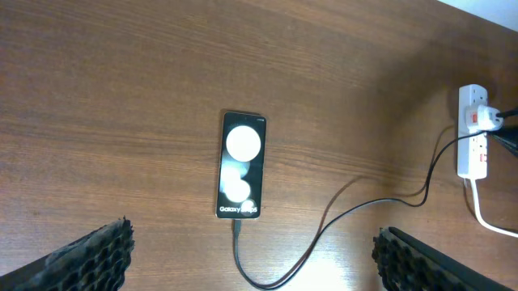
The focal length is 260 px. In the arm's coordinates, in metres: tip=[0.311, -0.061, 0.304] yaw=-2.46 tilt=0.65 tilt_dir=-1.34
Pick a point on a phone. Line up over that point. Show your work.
Phone: pixel (244, 137)
Going straight down, the gripper lands at: (192, 191)
Error right in the image ≈ 0.075 m
Error up in the image ≈ 0.085 m
Image right, in the arm's axes = (cos(yaw), sin(yaw)) = (cos(-2.46), sin(-2.46)) = (-0.777, -0.630)
Image up, in the arm's axes = (-sin(yaw), cos(yaw)) = (0.630, -0.777)
Move = error right · image right + error up · image up = 0.075 · (-0.777, -0.630) + 0.085 · (0.630, -0.777) = (-0.005, -0.113) m
New position = tip + move = (0.311, -0.061) + (-0.005, -0.113) = (0.306, -0.174) m
Distance to move = √((-0.005)² + (-0.113)²) = 0.113 m
Lined up to begin with (within 0.02 m)? 0.113 ≥ 0.02, so no
